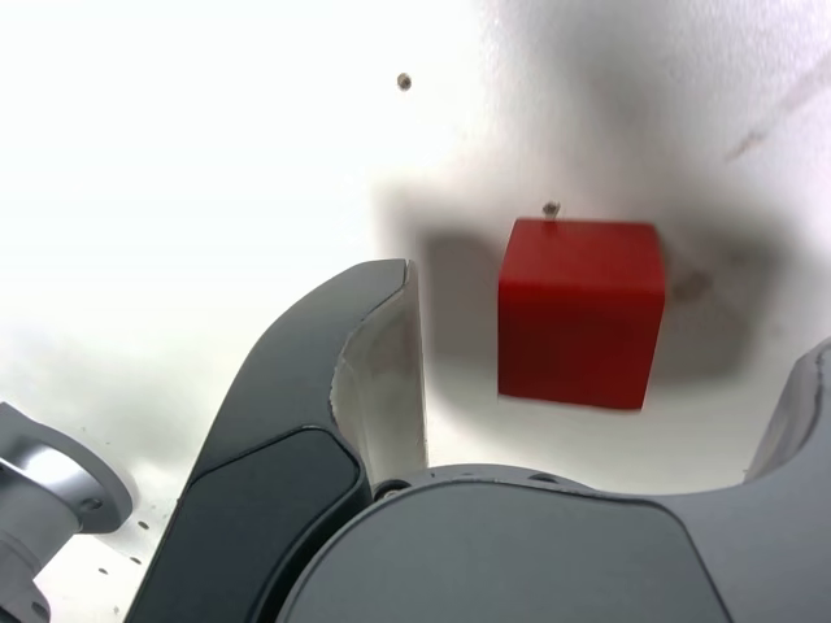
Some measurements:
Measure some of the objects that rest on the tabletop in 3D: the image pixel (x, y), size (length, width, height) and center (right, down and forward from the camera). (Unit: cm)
red cube: [582, 303], [4.0, 3.8, 4.2], [4.7, -0.2, 15.0] cm

